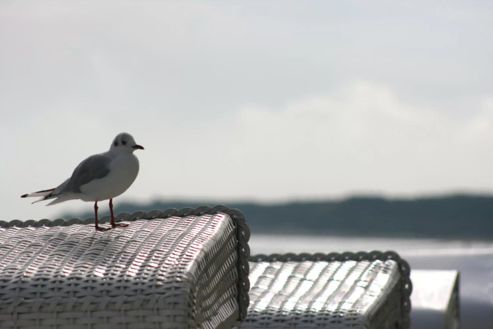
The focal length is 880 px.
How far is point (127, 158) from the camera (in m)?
2.318
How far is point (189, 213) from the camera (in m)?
2.470
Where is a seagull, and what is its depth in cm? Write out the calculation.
Pixel: (98, 178)
Edges: (32, 202), (143, 148)
Size in the image = √((143 - 32)² + (202 - 148)²) = 123 px
Real size ≈ 32.5 cm
Depth = focal length × real size / size in the image = 880 × 32.5 / 123 = 232.5 cm
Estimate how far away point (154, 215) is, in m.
2.496
